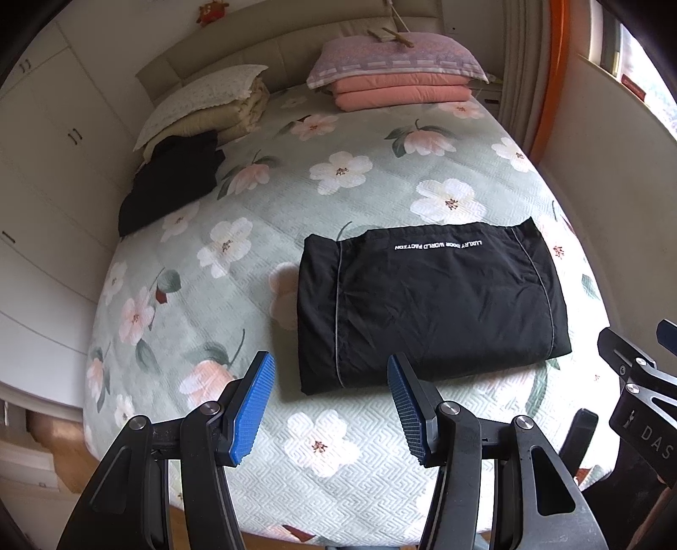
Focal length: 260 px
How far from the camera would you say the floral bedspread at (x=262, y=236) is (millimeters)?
673 millimeters
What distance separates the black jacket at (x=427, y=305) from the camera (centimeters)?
39.9 centimeters
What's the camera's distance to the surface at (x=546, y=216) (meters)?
0.518 meters
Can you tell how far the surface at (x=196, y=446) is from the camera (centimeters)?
6.3 centimeters
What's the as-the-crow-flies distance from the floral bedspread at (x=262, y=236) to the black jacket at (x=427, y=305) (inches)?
18.3 inches
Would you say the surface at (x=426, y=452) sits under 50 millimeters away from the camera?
No
